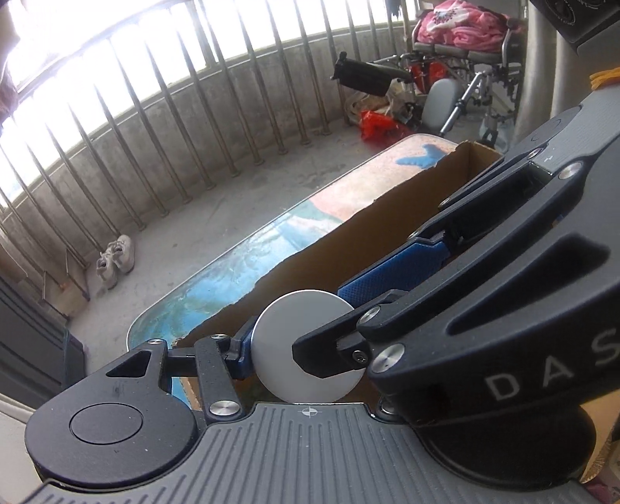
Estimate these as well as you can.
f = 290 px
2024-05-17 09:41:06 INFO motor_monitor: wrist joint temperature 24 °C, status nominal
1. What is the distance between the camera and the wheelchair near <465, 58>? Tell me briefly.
Somewhere near 32 inches.
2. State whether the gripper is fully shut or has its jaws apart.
Jaws apart, around a white round object
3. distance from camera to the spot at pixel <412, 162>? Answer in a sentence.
It's roughly 16 inches from the lens.
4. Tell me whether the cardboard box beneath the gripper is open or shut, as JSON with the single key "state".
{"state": "open"}
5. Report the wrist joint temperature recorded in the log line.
The wrist joint temperature was 24 °C.
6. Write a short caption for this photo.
Gripper holding a white disc on a balcony
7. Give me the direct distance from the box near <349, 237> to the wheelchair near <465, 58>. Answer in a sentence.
The distance is about 44 inches.
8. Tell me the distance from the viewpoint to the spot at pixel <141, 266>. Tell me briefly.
Roughly 44 inches from the viewpoint.
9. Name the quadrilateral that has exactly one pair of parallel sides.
A trapezoid (trapezium in British English)
